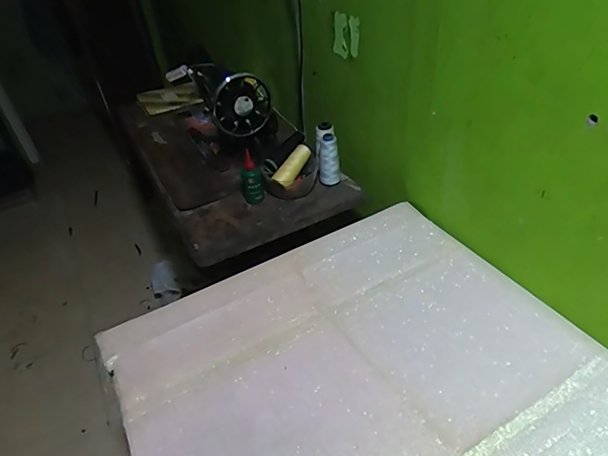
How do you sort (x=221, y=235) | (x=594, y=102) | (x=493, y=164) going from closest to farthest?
(x=594, y=102)
(x=493, y=164)
(x=221, y=235)

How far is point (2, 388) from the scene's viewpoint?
1.45m

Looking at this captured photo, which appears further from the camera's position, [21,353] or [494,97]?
[21,353]

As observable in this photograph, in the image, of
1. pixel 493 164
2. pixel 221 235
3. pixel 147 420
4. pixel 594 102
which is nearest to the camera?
pixel 594 102

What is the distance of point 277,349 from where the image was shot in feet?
2.09

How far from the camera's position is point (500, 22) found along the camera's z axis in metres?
0.54

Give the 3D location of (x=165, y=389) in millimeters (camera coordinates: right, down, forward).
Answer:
(-193, 225, 600)

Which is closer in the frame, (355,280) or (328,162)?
(355,280)

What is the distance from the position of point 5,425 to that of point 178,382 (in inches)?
44.09

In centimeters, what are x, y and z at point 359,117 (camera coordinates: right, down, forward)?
(12.2, -24.4, 95.5)

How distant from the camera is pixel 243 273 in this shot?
75.2 centimetres

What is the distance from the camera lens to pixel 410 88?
0.75 metres

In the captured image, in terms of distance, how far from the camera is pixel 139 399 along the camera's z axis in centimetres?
59.2

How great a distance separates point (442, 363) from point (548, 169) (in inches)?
11.63

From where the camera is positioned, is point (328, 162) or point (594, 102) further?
point (328, 162)

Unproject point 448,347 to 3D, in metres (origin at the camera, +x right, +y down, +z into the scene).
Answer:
(0.206, 0.170, 0.615)

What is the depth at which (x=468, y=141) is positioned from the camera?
67.6 cm

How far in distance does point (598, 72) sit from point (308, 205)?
551 millimetres

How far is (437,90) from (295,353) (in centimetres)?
46.6

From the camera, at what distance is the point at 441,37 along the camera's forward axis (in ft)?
2.09

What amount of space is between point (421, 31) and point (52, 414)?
1.49m

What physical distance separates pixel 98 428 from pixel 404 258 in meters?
1.12

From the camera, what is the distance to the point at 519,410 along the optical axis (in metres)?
0.53
